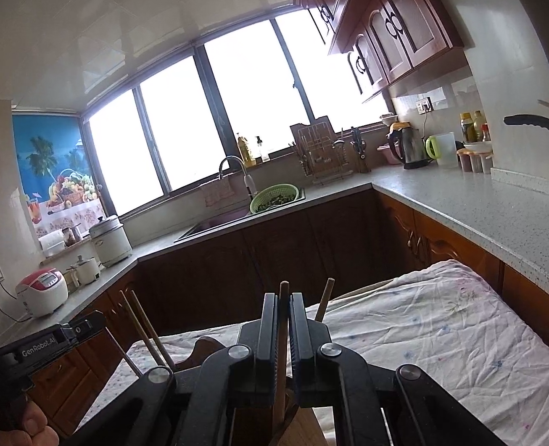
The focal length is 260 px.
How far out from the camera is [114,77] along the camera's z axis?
67.75 inches

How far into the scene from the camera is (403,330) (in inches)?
13.26

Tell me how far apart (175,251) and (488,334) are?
1435 millimetres

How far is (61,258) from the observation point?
51.93 inches

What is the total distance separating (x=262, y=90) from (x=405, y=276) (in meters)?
1.838

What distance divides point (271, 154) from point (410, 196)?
4.098 feet

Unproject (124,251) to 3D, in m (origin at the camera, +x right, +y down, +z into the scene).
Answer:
(-1.029, 0.183, 1.558)

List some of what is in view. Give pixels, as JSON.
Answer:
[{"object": "wooden chopstick", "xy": [282, 365]}]

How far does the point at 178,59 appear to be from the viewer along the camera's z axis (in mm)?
1775

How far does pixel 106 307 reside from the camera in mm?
1063

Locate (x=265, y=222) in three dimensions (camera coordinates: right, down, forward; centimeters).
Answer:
(-4.3, -0.4, 130.8)

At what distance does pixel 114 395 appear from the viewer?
0.361 meters

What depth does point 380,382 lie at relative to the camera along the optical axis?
2.40 inches

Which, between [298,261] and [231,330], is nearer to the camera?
[231,330]

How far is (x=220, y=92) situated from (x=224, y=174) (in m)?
0.698

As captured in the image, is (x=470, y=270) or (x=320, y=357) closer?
(x=320, y=357)

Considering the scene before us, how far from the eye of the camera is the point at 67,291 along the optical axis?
3.260 feet
